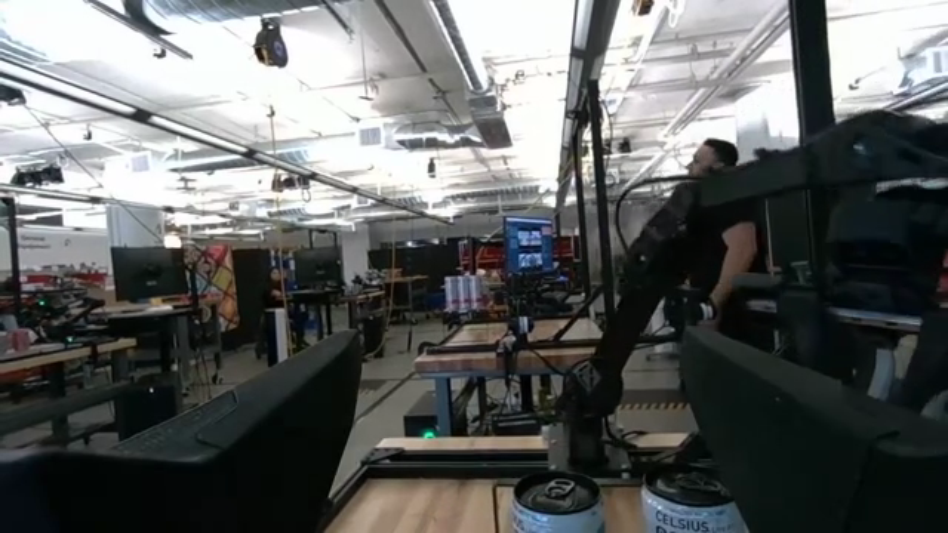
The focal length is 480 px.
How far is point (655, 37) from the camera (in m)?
3.681
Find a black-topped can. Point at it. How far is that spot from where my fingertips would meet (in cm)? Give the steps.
Where the fingertips would meet: at (521, 354), depth: about 11.0 cm
Black-topped can: at (557, 496), depth: about 29.2 cm
Ahead = object depth - fingertip depth = 29.2 - 11.0 = 18.2 cm
Right of the fingertips: about 3.9 cm
Down from the fingertips: about 12.0 cm
Straight-line distance = sqrt(ahead^2 + right^2 + down^2) = sqrt(18.2^2 + 3.9^2 + 12.0^2) = 22.1 cm
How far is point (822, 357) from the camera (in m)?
0.357
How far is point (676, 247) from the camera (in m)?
0.581
